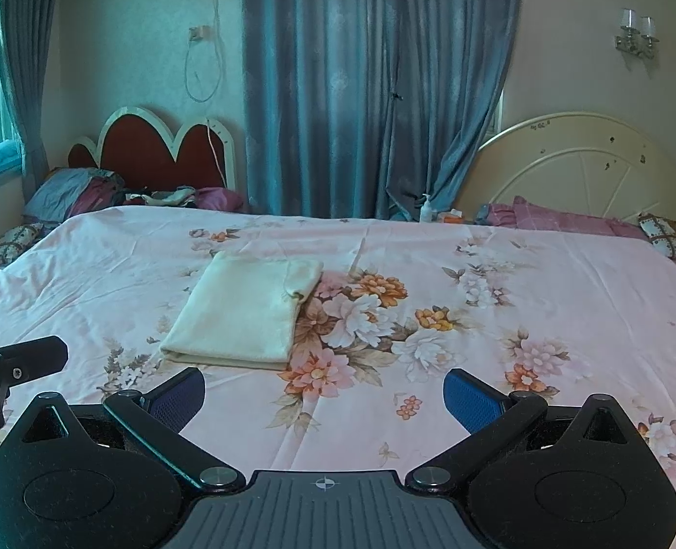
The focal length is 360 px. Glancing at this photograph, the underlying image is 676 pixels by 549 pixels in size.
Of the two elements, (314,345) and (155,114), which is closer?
(314,345)

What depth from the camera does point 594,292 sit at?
0.60 metres

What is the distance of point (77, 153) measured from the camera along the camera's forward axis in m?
2.02

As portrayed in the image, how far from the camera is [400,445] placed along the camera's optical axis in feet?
1.14

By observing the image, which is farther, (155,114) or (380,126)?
(155,114)

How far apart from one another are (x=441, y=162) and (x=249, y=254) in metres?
1.38

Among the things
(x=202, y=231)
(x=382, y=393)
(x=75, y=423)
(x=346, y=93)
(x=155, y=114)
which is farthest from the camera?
(x=155, y=114)

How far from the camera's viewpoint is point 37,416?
0.06 m

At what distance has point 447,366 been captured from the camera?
1.495 ft

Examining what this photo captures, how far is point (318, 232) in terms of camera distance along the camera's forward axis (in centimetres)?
82.6

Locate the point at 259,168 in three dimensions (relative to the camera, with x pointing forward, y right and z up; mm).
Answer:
(1917, -431, 591)

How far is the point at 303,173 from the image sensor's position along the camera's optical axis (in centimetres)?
188.5

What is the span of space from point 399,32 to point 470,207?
99.1 cm

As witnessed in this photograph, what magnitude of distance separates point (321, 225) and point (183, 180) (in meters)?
1.53

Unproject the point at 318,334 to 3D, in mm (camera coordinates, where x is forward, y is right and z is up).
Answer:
(515, -27, -86)

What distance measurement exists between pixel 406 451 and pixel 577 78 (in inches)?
80.97

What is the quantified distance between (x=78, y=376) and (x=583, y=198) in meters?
2.27

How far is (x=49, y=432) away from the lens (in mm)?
66

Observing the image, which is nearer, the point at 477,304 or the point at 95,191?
the point at 477,304

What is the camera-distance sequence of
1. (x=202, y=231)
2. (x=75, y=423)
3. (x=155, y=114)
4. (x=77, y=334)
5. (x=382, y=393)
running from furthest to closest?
(x=155, y=114), (x=202, y=231), (x=77, y=334), (x=382, y=393), (x=75, y=423)

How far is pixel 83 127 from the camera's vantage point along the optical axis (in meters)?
1.98

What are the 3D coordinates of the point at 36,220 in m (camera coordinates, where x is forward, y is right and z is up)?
(1.658, -1.864, 0.357)

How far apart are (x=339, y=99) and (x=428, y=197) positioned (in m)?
0.69
